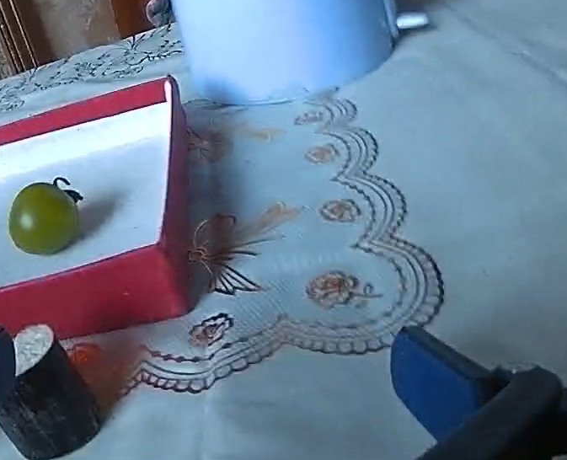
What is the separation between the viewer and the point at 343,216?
0.27 m

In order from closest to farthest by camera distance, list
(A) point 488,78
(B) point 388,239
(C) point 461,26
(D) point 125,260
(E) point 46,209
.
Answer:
(D) point 125,260 → (B) point 388,239 → (E) point 46,209 → (A) point 488,78 → (C) point 461,26

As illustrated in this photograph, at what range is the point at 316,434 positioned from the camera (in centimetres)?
17.4

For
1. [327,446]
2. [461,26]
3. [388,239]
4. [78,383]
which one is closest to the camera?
[327,446]

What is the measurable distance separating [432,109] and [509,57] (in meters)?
0.08

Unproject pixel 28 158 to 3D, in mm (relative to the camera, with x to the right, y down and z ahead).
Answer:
(-164, -45, 380)

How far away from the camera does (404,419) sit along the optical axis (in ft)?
0.56

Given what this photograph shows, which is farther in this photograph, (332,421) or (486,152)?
(486,152)

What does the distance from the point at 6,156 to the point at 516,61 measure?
13.02 inches

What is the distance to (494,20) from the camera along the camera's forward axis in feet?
1.42

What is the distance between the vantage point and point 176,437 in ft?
0.60

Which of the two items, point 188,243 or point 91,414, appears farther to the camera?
point 188,243

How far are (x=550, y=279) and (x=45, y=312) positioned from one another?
0.601 ft

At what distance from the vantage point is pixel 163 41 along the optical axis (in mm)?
610

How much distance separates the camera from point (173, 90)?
0.35 metres

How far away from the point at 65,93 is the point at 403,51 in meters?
0.29

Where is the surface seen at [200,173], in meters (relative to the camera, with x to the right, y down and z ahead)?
(-0.043, -0.030, 0.329)

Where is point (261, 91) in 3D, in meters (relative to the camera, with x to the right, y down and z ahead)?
(-0.013, -0.089, 0.399)

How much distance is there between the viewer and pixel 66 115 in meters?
0.37

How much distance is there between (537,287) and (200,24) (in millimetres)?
288

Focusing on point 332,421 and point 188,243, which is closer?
point 332,421

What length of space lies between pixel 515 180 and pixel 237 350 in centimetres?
13.9

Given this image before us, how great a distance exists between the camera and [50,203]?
0.28 meters
